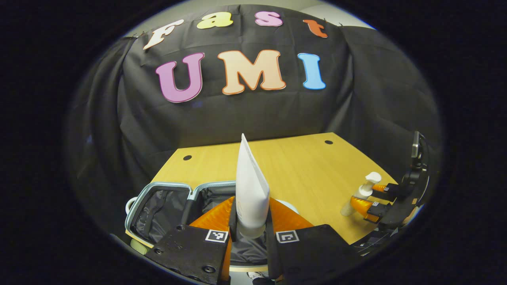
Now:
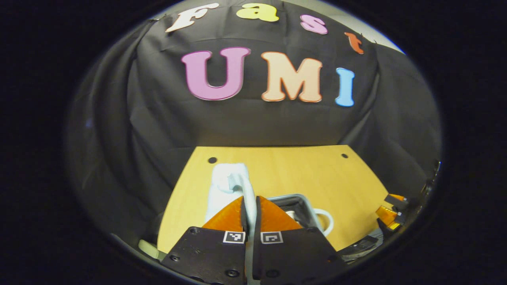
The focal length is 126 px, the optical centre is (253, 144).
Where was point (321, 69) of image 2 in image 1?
[279, 57]
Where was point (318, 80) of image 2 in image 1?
[278, 68]
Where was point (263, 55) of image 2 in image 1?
[219, 56]
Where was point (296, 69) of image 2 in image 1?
[252, 62]
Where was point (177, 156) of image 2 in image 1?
[161, 159]
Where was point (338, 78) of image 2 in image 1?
[301, 63]
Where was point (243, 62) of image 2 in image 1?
[200, 64]
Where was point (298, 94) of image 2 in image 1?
[258, 83]
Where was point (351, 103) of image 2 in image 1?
[322, 85]
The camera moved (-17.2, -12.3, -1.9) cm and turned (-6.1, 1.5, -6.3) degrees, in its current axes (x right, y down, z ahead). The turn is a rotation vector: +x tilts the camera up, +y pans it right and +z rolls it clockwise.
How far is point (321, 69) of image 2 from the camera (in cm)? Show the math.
Match in image 1: (279, 57)
Lens distortion: too large to triangulate
Depth ≈ 48.3 cm
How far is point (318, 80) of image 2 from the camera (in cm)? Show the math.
Match in image 1: (278, 68)
Lens distortion: too large to triangulate
Depth ≈ 52.7 cm
